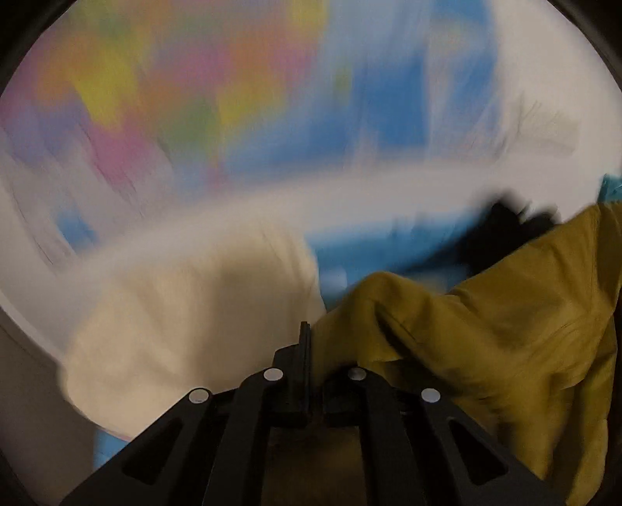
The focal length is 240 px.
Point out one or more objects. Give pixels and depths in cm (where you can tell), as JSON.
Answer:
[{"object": "coloured map", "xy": [194, 90], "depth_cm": 16.0}, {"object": "cream garment", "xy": [187, 327]}, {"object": "mustard-yellow garment", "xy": [486, 331]}]

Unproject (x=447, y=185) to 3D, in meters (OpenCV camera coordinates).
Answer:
(0.175, -0.101, 0.263)

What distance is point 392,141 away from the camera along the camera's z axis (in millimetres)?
222

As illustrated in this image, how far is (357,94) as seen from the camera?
185 millimetres

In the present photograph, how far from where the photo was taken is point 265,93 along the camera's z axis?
0.583 feet

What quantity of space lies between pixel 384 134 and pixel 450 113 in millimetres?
88

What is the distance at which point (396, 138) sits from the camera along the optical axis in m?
0.220

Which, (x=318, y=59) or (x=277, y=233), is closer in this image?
(x=318, y=59)

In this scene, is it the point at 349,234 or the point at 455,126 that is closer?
the point at 455,126

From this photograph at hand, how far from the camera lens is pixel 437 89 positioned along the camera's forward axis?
0.176 m

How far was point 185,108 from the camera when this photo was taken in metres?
0.172

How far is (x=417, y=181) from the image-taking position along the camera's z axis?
0.846 feet

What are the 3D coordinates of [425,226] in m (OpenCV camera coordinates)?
(0.160, -0.053, 0.307)

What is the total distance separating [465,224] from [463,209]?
32 millimetres

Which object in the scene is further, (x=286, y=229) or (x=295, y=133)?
(x=286, y=229)

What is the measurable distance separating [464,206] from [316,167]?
0.220 m

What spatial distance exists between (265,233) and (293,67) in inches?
7.53

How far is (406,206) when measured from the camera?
0.283m
